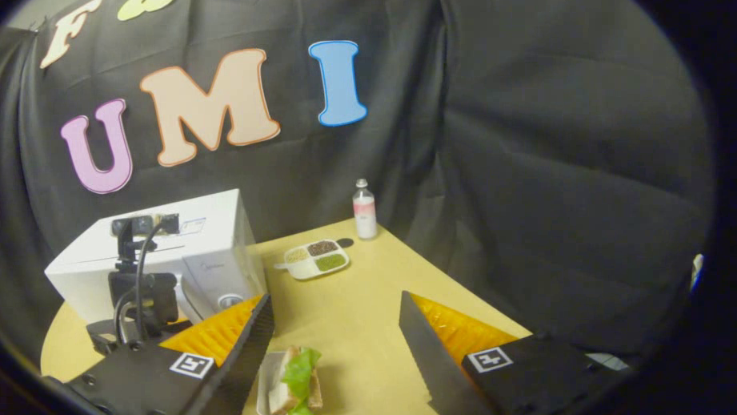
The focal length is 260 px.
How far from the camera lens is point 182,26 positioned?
383mm

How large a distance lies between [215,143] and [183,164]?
0.115 m

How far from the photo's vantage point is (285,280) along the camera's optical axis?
0.571 m

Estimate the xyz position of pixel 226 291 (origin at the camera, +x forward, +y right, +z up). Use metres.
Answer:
(0.313, -0.202, -0.143)

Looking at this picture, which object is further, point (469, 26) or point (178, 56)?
point (469, 26)

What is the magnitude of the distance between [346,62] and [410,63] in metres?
0.209

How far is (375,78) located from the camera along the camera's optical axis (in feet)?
2.265

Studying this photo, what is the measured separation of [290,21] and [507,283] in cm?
115.3

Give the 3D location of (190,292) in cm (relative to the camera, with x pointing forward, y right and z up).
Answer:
(28.0, -24.6, -14.4)

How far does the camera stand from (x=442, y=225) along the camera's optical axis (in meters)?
0.953

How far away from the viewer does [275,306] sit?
0.488 m

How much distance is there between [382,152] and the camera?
0.780m

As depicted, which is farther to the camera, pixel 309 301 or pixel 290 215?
pixel 290 215

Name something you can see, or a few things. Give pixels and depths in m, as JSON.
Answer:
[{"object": "table", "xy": [373, 297], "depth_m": 0.507}, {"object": "microwave oven", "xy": [197, 257], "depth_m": 0.280}, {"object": "sandwich", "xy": [298, 384], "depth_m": 0.215}]

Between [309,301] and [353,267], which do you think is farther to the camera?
[353,267]

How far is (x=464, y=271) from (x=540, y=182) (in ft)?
1.678

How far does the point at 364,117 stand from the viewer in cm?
72.5

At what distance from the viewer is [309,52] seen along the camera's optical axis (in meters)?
0.576
